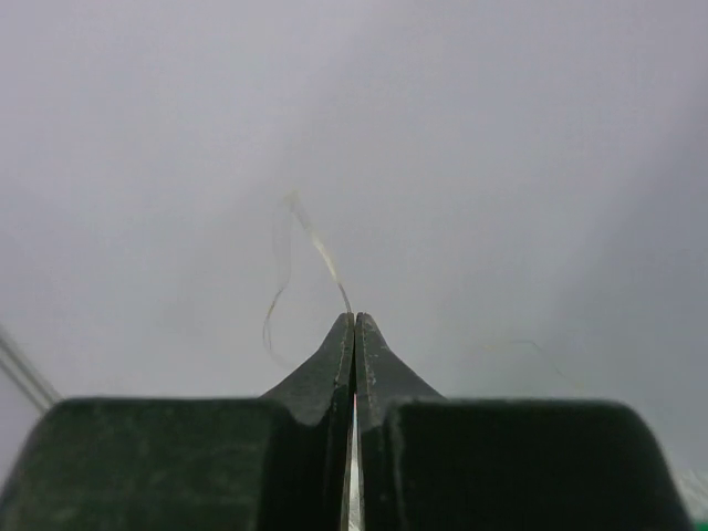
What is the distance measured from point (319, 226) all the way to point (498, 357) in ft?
0.881

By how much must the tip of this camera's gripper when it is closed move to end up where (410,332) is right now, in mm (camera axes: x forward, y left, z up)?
(385, -66, -57)

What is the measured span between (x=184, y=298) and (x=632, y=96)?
550 millimetres

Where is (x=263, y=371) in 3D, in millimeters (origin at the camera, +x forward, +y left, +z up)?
(645, 141, -150)

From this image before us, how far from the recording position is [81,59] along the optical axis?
43.6cm

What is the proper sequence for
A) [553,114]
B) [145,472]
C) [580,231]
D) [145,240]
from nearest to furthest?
1. [145,472]
2. [553,114]
3. [580,231]
4. [145,240]

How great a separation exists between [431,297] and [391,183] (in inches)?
5.68

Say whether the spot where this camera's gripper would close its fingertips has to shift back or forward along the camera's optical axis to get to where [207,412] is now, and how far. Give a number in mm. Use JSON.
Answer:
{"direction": "back", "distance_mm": 116}

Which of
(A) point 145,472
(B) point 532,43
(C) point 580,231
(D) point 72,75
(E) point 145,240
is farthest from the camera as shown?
(E) point 145,240

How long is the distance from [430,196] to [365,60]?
0.454 ft

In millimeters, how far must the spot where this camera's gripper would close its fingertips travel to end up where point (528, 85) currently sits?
307

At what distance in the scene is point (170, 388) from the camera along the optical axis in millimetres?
729

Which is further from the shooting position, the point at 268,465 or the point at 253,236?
the point at 253,236

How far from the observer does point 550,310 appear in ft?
1.550

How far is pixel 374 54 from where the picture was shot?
14.68 inches

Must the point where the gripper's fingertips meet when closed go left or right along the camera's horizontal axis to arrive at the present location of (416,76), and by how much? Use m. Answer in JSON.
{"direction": "right", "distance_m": 0.052}

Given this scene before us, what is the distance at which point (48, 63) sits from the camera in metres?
0.448

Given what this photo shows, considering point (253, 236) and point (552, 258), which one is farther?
point (253, 236)

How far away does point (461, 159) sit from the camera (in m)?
0.403

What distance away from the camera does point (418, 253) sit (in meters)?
0.469

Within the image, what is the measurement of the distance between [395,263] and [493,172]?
14.4cm

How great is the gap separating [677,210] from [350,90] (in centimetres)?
31.4

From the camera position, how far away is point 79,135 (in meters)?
0.484

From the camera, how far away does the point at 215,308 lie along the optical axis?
1.929 feet

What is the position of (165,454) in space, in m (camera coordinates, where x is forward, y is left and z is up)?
(0.031, 0.014, -0.013)

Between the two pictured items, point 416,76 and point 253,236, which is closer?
point 416,76

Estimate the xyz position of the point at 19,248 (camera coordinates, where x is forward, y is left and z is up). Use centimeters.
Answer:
(60.9, 48.3, 3.1)
